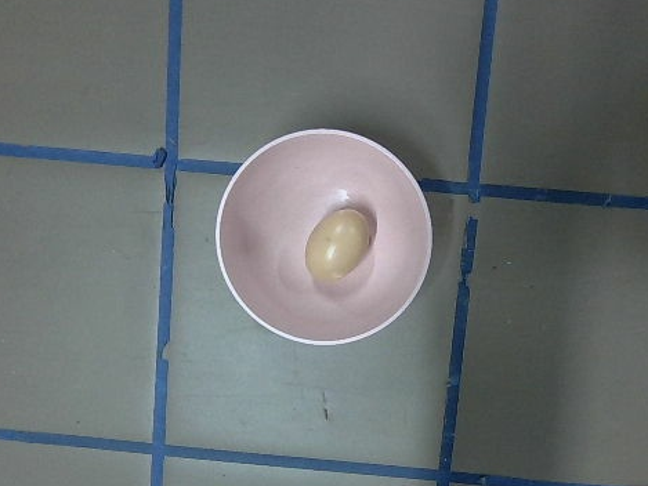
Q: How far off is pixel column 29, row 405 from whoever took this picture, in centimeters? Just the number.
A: 54.7
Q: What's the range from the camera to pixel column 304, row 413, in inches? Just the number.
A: 20.6
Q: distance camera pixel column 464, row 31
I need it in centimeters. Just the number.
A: 48.5
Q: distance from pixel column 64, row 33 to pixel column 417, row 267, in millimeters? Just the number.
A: 326
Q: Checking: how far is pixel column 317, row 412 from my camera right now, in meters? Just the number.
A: 0.521
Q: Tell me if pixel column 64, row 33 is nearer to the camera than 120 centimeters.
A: Yep
